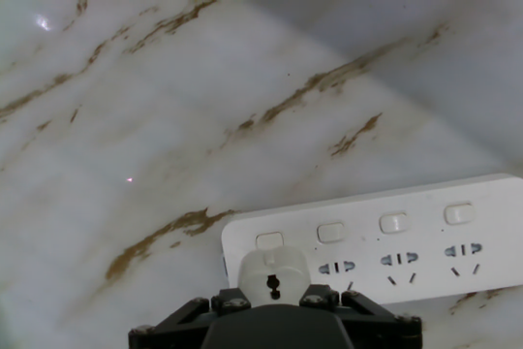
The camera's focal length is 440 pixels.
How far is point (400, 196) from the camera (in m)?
0.291
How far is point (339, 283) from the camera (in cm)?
29.6
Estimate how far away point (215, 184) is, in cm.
32.4
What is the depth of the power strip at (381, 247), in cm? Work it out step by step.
Physical size ≈ 7.4 cm
Opposite edges: (374, 194), (390, 303)
Size in the image = √((390 − 374)² + (303 − 194)²) = 110 px
Depth = focal length × physical size ÷ size in the image = 440 × 7.4 ÷ 110 = 29.6 cm
